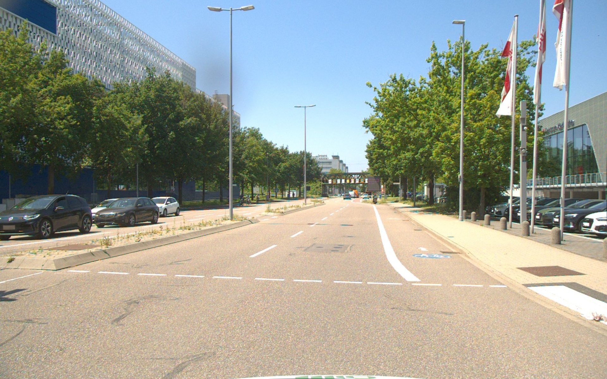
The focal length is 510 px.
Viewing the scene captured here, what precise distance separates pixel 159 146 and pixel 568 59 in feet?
163

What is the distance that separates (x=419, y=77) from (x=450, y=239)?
23.5m

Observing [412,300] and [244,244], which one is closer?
[412,300]

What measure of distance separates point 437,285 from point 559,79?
1084 cm

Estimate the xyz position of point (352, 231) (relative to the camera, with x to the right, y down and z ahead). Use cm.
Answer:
(189, 183, 2200)

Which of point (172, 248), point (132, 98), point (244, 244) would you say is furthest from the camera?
point (132, 98)

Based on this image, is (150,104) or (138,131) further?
(150,104)

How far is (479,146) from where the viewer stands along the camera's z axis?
28.6 meters

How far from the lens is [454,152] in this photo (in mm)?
29505

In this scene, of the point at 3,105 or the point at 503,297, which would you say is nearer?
the point at 503,297

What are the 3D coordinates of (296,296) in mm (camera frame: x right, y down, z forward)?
(-183, 1561, 7589)

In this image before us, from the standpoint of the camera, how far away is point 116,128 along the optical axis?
43.1 meters

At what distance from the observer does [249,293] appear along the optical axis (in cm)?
778

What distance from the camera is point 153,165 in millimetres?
60266

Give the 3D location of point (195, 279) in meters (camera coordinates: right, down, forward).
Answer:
(-1.96, 1.56, 8.90)

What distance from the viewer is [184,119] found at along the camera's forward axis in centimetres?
6026

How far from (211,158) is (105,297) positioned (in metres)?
66.0

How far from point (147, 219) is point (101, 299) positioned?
20265 mm

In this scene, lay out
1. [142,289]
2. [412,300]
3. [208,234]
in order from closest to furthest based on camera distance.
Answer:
1. [412,300]
2. [142,289]
3. [208,234]

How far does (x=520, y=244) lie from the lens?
1476 centimetres

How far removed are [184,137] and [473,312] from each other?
57752mm

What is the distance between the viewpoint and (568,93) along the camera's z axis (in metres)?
15.9

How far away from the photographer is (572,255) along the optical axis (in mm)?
12145
